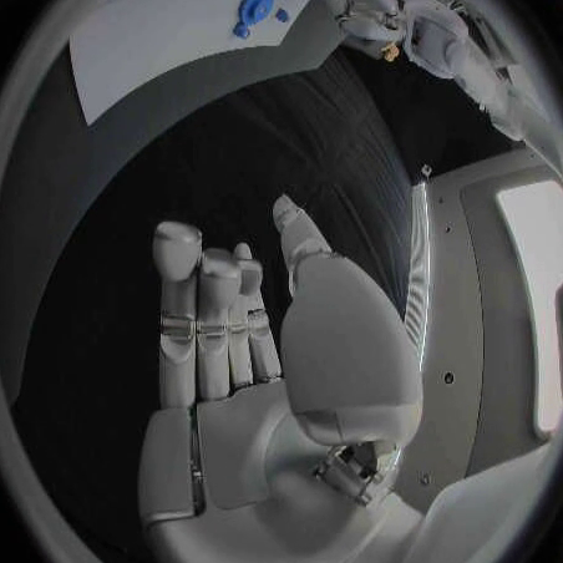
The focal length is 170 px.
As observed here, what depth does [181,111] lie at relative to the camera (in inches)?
8.61

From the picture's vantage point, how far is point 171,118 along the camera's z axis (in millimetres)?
211

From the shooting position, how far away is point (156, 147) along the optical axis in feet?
0.766

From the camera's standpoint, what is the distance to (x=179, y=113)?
0.726 feet

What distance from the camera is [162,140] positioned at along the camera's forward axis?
0.238 m
